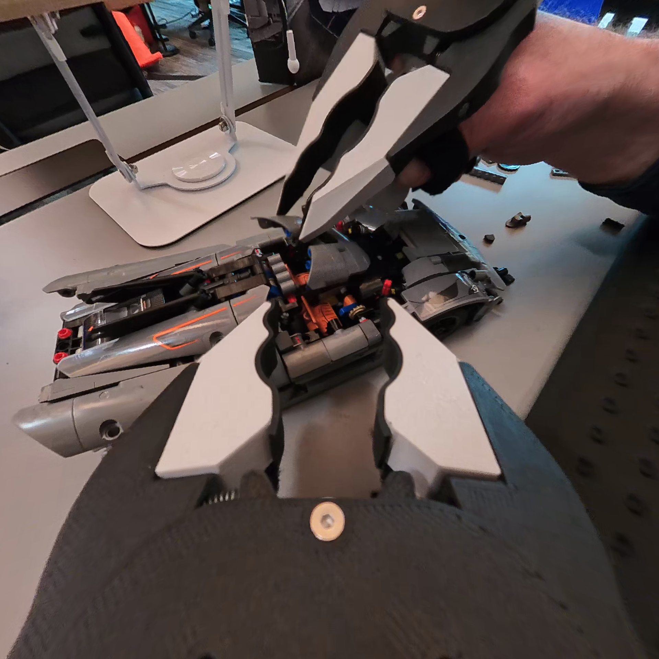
Query: Range to the spot at pixel (x=235, y=24)? Use millimetres. Digits only.
Result: 3090
Query: Of the two, the black perforated mat located at (x=606, y=392) and the spot at pixel (x=277, y=410), which is closest to the camera?
Result: spot at pixel (x=277, y=410)
Query: Depth difference? the spot at pixel (x=533, y=401) vs. the grey Lego car located at (x=142, y=338). Use millimetres. Digits only.
Result: 45
Query: Which of the two, the spot at pixel (x=641, y=515) or the spot at pixel (x=105, y=178), is further from the camera?
Result: spot at pixel (x=105, y=178)
Query: I need to know: is the spot at pixel (x=555, y=5) over 900 millimeters from the camera? Answer yes or no.
Result: no
Query: If I'm looking through this camera, how far away is the spot at pixel (x=198, y=31)? Use millimetres. Digits only.
Result: 3041
Query: The black perforated mat located at (x=606, y=392) to the spot at pixel (x=277, y=410), how far? Use millimetres. Digits only.
Result: 202
